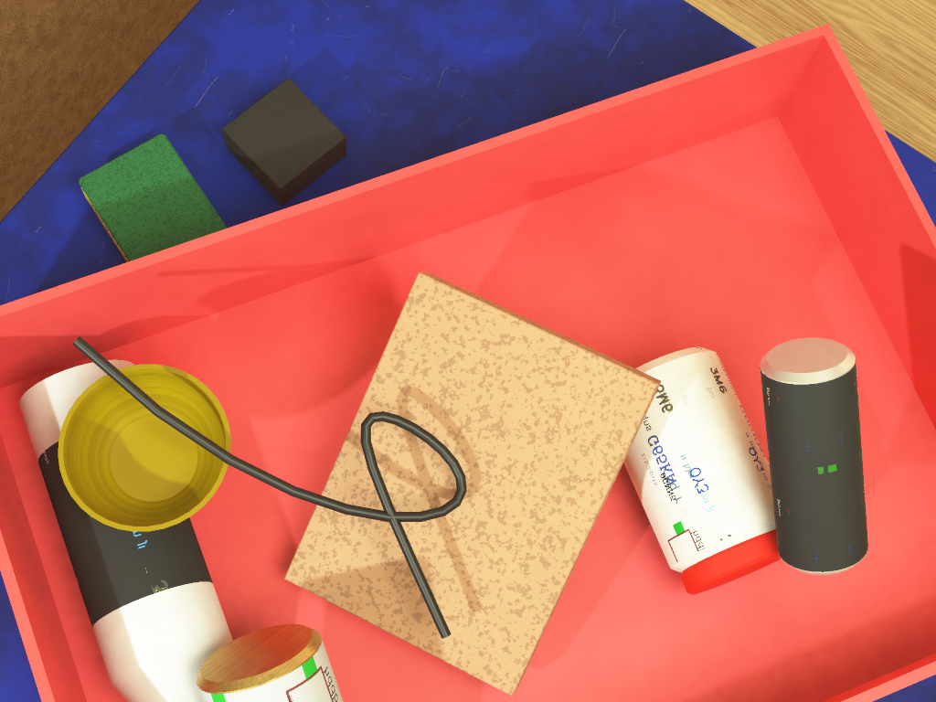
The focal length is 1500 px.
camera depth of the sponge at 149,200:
101.5 centimetres.
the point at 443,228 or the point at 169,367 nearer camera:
The point at 169,367.
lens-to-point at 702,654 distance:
96.8 centimetres.
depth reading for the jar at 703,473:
92.0 centimetres.
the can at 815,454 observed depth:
84.6 centimetres.
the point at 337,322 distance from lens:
102.2 centimetres.
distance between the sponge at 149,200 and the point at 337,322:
15.1 centimetres.
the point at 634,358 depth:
102.7 centimetres.
